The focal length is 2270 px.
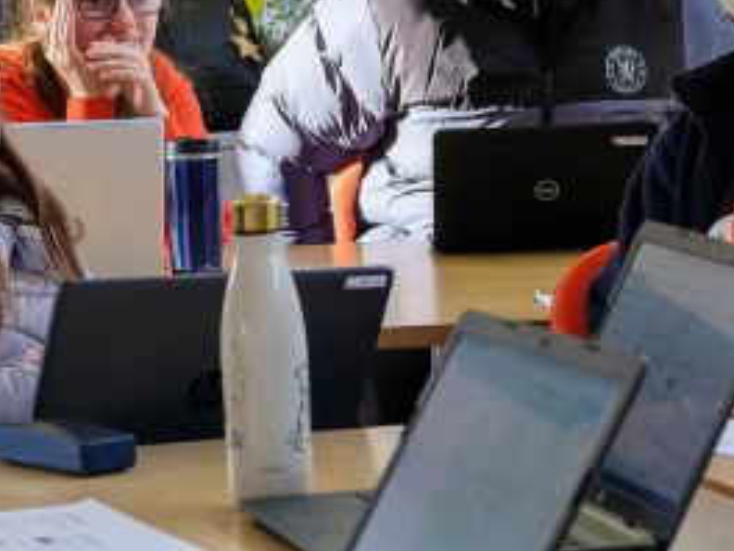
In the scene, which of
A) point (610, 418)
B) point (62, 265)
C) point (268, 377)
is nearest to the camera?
point (610, 418)

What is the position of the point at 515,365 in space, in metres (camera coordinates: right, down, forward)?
(0.09, 0.06, 1.44)

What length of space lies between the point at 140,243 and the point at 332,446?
810mm

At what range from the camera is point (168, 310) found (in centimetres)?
216

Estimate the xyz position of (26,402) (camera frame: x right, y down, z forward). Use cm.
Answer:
(-37, 14, 245)

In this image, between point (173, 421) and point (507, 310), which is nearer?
point (173, 421)

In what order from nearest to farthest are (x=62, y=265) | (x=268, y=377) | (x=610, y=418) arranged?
(x=610, y=418)
(x=268, y=377)
(x=62, y=265)

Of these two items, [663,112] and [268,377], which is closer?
[268,377]

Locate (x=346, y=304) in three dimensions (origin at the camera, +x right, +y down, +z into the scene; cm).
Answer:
(-2, 3, 225)

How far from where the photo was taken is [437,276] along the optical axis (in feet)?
11.1

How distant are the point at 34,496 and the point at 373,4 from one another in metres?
2.25

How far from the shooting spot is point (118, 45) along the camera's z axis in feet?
12.3

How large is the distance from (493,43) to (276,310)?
7.33ft

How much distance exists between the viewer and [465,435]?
4.79 feet

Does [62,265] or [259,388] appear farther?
[62,265]

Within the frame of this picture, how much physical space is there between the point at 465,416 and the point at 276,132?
2802mm

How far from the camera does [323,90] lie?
13.7 feet

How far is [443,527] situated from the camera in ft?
4.69

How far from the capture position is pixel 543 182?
142 inches

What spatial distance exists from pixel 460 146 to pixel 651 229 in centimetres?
162

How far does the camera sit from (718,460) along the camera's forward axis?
2.15 m

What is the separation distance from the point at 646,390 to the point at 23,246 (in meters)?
1.07

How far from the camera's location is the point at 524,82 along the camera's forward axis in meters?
4.12
